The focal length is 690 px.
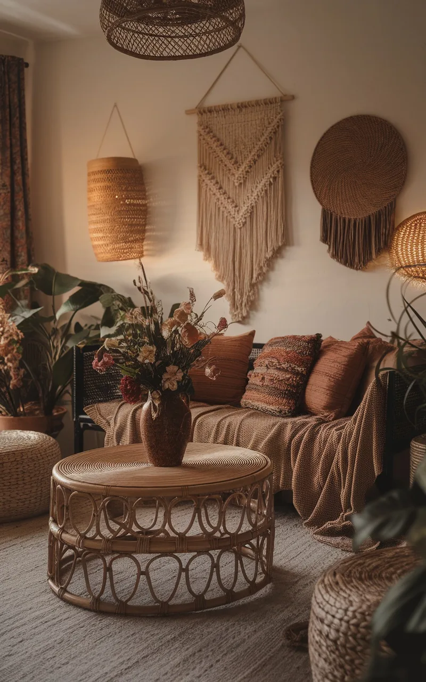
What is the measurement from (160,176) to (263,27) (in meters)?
1.05

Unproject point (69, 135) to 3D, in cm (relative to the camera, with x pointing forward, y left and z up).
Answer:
(464, 96, 138)

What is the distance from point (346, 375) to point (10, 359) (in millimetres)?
1832

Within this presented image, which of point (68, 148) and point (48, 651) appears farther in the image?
point (68, 148)

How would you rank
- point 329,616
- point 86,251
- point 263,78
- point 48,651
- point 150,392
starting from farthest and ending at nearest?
point 86,251 > point 263,78 > point 150,392 > point 48,651 > point 329,616

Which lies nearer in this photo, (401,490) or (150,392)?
(401,490)

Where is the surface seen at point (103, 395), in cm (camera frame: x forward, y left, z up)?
(385, 61, -30)

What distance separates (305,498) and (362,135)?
1.88 m

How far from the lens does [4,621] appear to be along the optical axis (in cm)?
217

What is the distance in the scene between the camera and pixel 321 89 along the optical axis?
12.2 feet

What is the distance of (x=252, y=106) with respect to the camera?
12.9 ft

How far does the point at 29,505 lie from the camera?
3.18 metres

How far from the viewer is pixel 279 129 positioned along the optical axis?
385 cm

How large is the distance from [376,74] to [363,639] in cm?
298

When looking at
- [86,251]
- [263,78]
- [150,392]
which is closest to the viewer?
[150,392]

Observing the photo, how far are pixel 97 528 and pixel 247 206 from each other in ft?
7.56

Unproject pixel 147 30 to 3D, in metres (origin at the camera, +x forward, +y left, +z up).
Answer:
(2.86, 0.27, 1.28)

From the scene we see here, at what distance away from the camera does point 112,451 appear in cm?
270

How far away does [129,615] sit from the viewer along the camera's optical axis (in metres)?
2.21

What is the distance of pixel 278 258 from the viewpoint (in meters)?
3.94

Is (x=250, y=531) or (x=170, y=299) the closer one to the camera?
(x=250, y=531)

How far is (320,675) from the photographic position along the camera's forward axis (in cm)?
147

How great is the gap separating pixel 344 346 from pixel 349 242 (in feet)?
2.13
